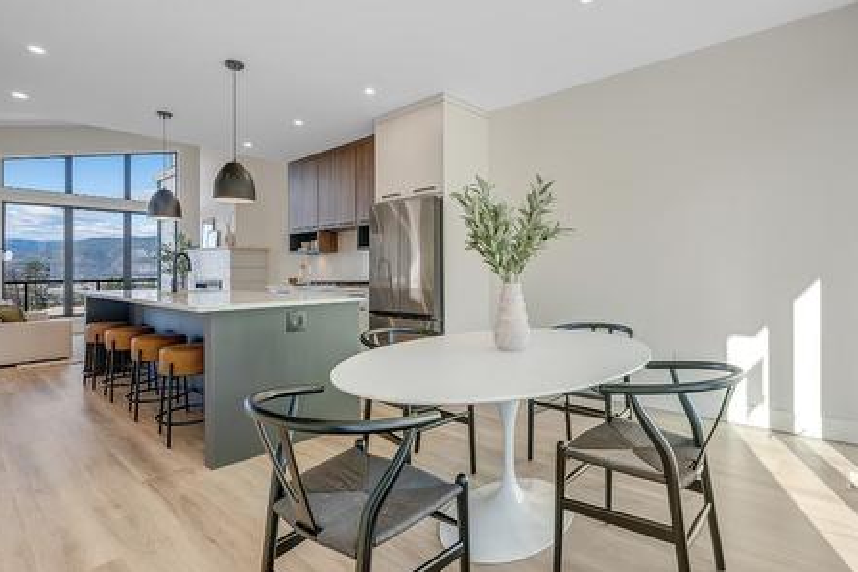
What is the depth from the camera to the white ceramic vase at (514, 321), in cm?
192.3
